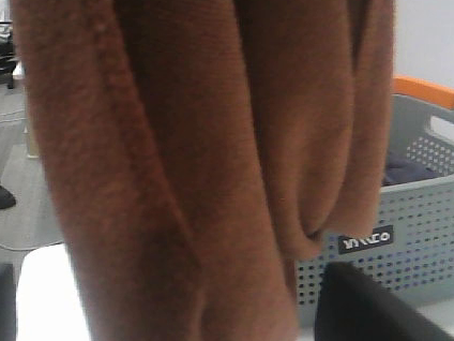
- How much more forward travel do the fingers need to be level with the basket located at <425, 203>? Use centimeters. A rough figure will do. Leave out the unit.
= 34
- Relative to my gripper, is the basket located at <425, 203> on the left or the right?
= right
